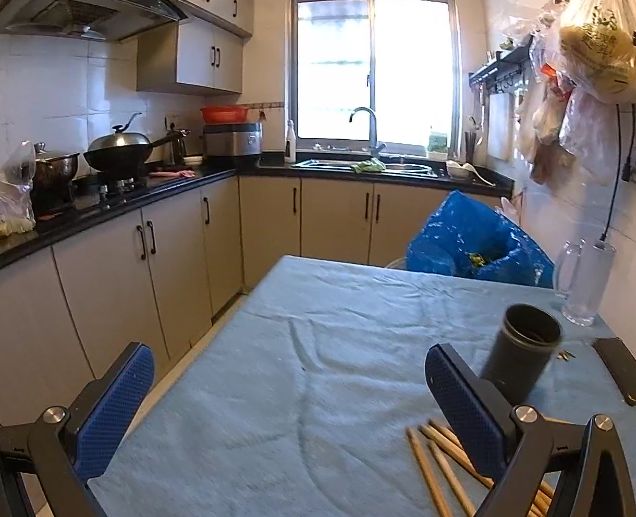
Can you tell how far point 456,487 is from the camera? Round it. Close to 21 centimetres.
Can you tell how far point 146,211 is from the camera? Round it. Close to 101 centimetres.
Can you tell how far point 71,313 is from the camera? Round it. Close to 72 centimetres.
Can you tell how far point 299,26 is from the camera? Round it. Close to 185 centimetres.
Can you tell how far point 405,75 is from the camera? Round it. Close to 181 centimetres.
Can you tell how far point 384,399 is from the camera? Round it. Close to 33 centimetres.
